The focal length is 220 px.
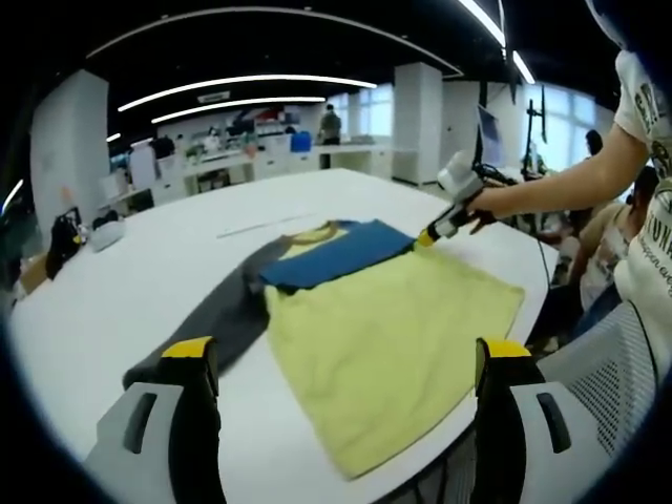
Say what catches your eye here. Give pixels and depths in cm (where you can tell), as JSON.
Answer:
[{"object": "shirt", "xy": [368, 315], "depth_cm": 28.3}, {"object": "white table", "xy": [96, 305]}]

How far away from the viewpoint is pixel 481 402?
0.061m

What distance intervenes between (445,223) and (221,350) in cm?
40.6

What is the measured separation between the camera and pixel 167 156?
5.365 feet

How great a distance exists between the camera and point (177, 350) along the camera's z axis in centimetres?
7.3

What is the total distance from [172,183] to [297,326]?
2.420 meters

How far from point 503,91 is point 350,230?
4780 mm

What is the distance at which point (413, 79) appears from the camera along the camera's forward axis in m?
3.316

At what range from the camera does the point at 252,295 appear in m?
0.308

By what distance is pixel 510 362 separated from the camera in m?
0.066

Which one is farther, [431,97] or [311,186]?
[431,97]

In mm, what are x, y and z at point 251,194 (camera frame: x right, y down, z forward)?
(-377, -213, 824)

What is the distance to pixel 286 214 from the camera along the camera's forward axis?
60.9 centimetres

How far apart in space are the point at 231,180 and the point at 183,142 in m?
2.166

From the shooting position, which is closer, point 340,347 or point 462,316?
point 340,347

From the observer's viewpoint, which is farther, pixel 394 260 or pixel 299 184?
pixel 299 184

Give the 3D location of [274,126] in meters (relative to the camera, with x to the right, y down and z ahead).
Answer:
(-1.830, -3.144, 4.964)

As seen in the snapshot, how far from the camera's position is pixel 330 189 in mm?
847
